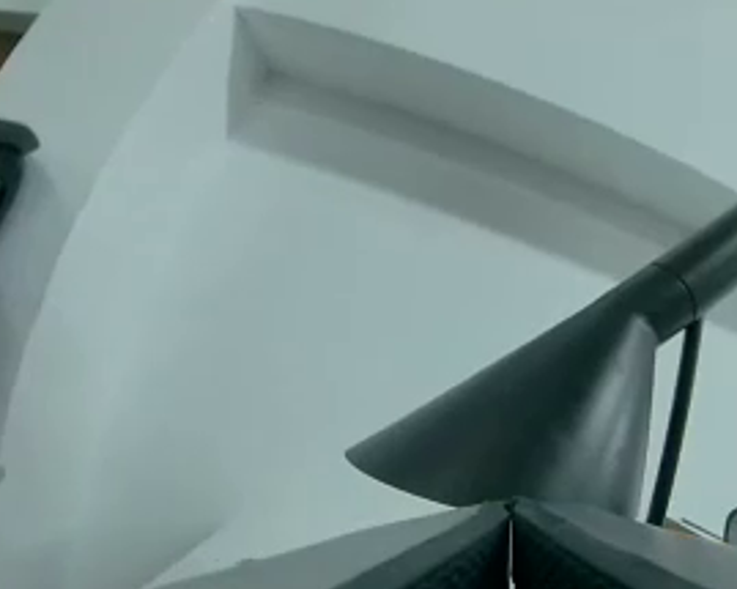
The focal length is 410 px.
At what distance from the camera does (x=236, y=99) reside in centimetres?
68.3

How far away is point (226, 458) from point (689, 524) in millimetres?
722

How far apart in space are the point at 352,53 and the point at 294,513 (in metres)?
0.668

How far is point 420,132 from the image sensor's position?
0.662 metres

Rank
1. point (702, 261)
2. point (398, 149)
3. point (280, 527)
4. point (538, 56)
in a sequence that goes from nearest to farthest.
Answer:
point (702, 261) < point (538, 56) < point (280, 527) < point (398, 149)

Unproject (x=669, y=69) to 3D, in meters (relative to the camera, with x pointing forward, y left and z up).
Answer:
(0.444, -0.411, 0.335)

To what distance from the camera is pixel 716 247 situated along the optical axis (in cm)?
18.0

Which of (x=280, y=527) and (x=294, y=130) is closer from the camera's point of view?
(x=280, y=527)

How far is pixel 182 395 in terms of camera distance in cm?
62.4

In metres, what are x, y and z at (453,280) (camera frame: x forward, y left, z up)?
(0.612, -0.126, 0.021)

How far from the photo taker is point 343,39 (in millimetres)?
550

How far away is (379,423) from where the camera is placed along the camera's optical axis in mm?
583

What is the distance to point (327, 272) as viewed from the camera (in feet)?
2.079

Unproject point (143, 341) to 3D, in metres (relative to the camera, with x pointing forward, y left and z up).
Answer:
(0.648, 0.353, -0.070)

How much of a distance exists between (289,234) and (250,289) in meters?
0.100

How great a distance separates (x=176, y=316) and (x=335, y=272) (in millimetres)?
256

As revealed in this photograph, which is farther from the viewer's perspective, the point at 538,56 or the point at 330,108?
the point at 330,108

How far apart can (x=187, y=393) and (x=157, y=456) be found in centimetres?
11.0

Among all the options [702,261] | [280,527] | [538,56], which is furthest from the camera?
[280,527]

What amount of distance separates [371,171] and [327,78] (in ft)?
0.595

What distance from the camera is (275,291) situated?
637 mm

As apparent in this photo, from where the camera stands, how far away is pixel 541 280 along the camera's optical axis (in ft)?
1.960
